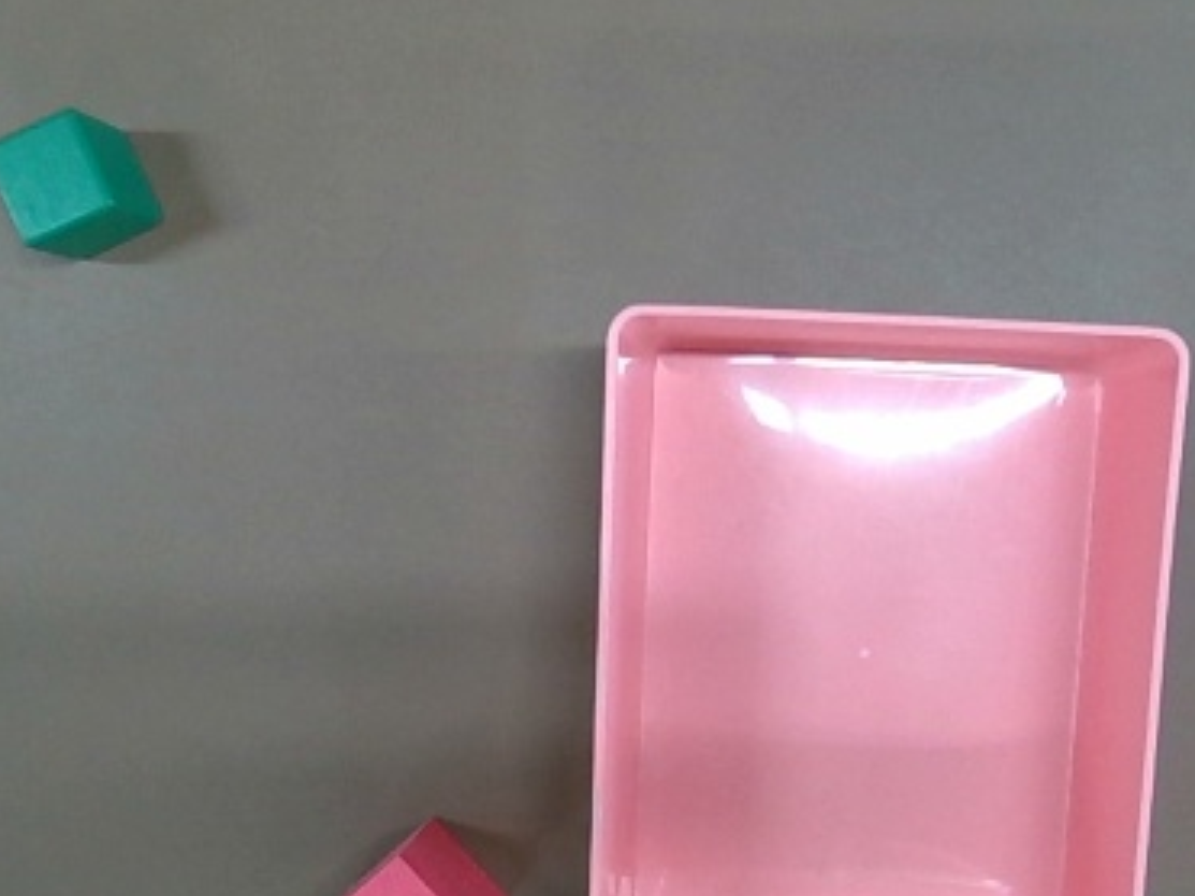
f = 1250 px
> Relative to the pink bin seen at [887, 530], where is the green cube seen at [69, 175] along the camera's left/right, up/down and forward/back axes?
left by 38.1 cm, up by 16.1 cm, back by 5.3 cm
> is the green cube seen at [69, 175] more than 4 cm across
Reply YES or NO.
YES
